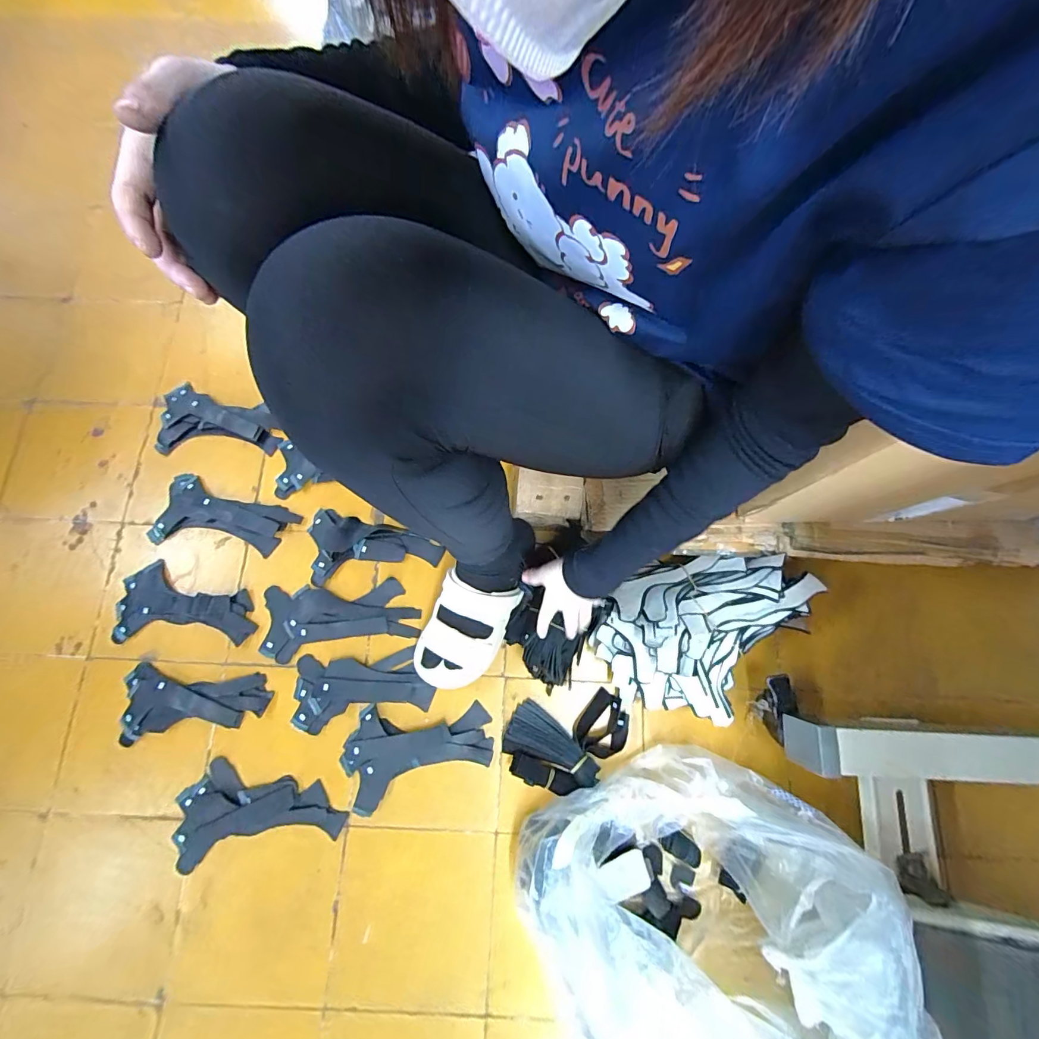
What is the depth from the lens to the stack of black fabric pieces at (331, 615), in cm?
65.1
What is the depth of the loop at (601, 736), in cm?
61.7
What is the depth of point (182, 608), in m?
0.65
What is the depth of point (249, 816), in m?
0.59
